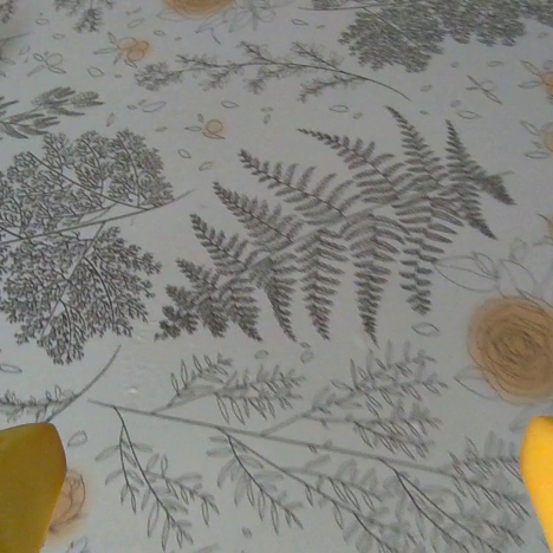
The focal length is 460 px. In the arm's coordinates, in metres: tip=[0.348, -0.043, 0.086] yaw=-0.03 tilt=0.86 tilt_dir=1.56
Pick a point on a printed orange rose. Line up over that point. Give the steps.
Printed orange rose: at (521, 340)
Spot straight below the gripper: (296, 458)
Error right in the picture ≈ 0.087 m
Error up in the picture ≈ 0.040 m
Picture right, in the arm's axes = (cos(yaw), sin(yaw)) = (cos(-0.03), sin(-0.03)) = (1.000, -0.030)
Picture up, in the arm's axes = (-sin(yaw), cos(yaw)) = (0.030, 1.000)
Move = error right × picture right + error up × picture up = 0.087 × (1.000, -0.030) + 0.040 × (0.030, 1.000) = (0.088, 0.037) m
New position = tip + move = (0.348, -0.043) + (0.088, 0.037) = (0.436, -0.006) m
Length of the move = √(0.088² + 0.037²) = 0.095 m
Lined up to begin with (within 0.02 m)? 0.095 ≥ 0.02, so no
